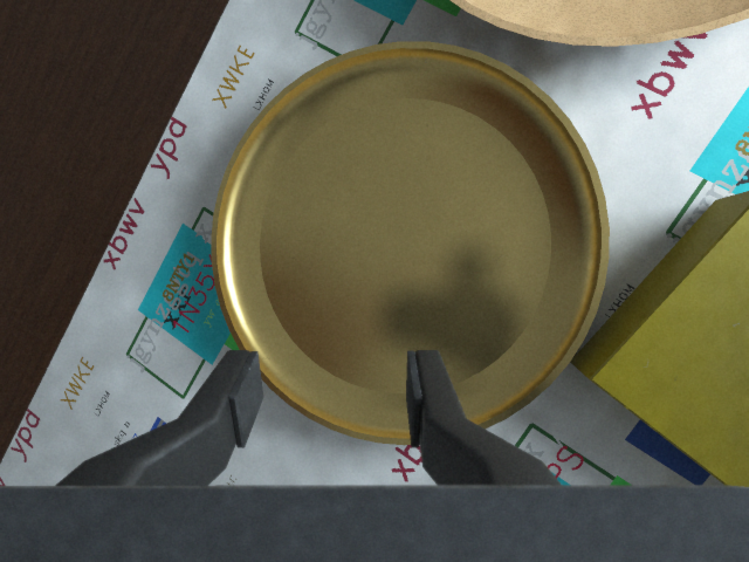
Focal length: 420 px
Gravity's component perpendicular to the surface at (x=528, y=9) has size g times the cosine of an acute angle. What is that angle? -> 34 degrees.
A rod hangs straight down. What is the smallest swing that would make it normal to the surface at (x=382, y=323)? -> 0 degrees.
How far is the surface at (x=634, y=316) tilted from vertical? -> 0 degrees.
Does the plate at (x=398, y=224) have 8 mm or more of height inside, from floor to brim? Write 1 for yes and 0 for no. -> 1
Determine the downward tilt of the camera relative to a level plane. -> 77 degrees.
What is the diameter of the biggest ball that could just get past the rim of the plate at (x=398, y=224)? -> 194 mm.
